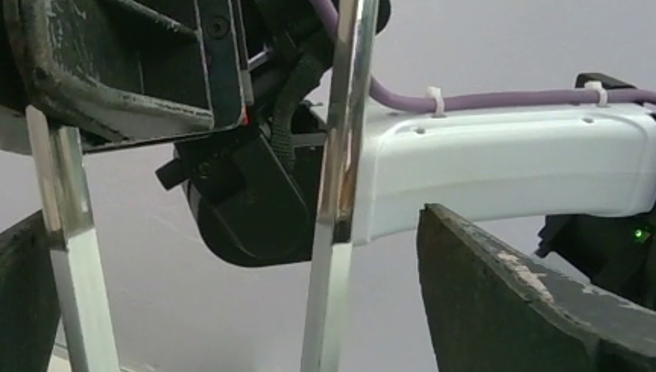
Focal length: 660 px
**What is the Euclidean distance between the surface at <163, 312> and the surface at <448, 59>? Answer in cm. Digits only.**
41.1

**Please determine whether the surface at <208, 66> is closer to the camera than the surface at <448, 59>.**
yes

**What's the length of the vector from the surface at <208, 66> to the surface at <131, 296>? Answer in cm. Digits only.**
60.1

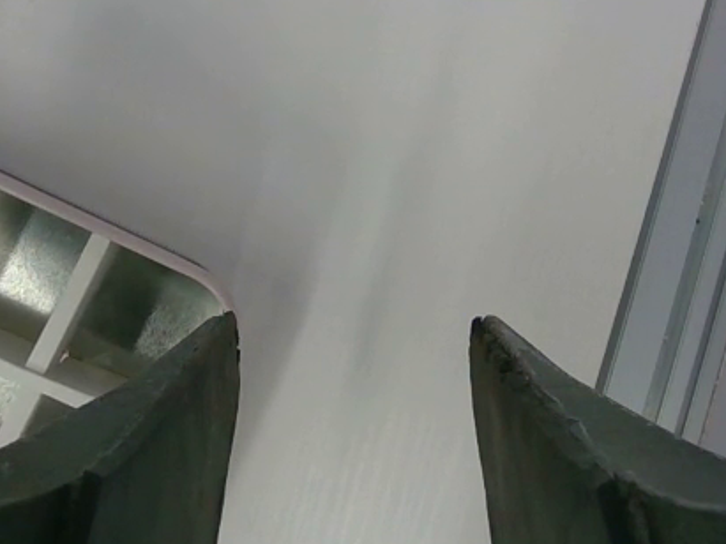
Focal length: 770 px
**What is the Euclidean distance between the surface at <483, 83> and the surface at <209, 453>? Answer in cm. Digits only.**
20.3

**Please determine whether the surface at <209, 453> is closer to the camera than the surface at <583, 318>.**
yes

**What's the length of the vector from the surface at <435, 170> to the surface at <90, 29>? Answer in cm. Digits only.**
12.8

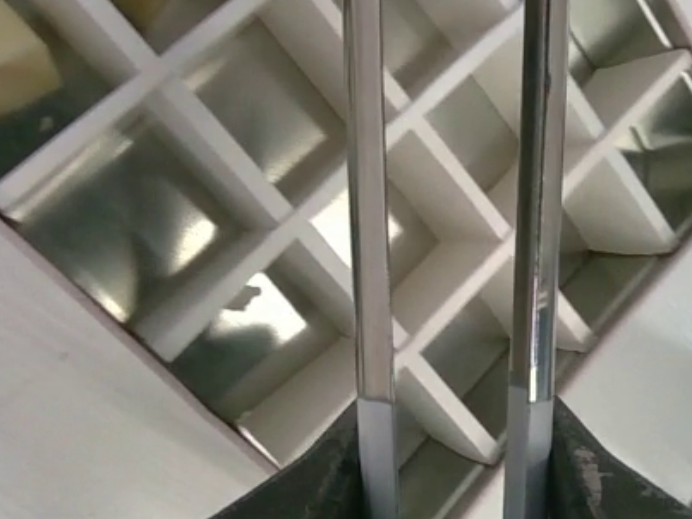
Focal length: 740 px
**What is the Euclidean distance between the surface at <632, 301> and the surface at <139, 208>? Answer in cm. Digits only.**
14.9

**What's the length of the vector from the surface at <479, 325> to the surface at <316, 451>? Answer in cm. Digits only.**
15.6

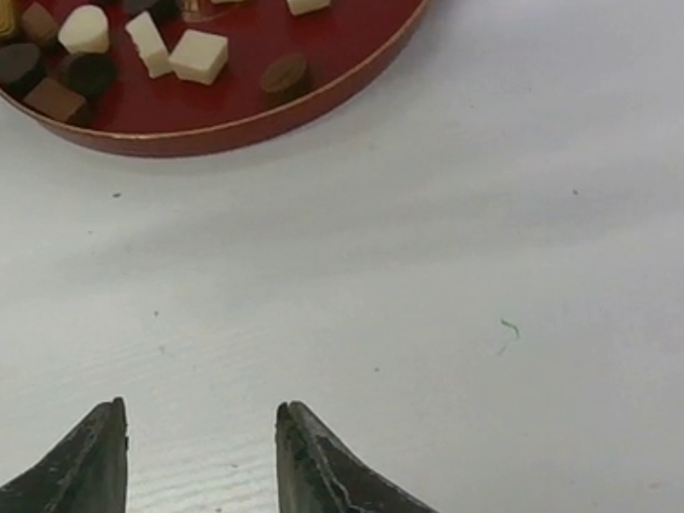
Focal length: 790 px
**What is the Euclidean distance between the surface at <673, 419> and the surface at <279, 73>? Answer in cm. Digits only.**
25.8

**What's the length of the vector from the surface at <584, 91> to the surface at <166, 432>? Answer in cm. Digits only.**
27.6

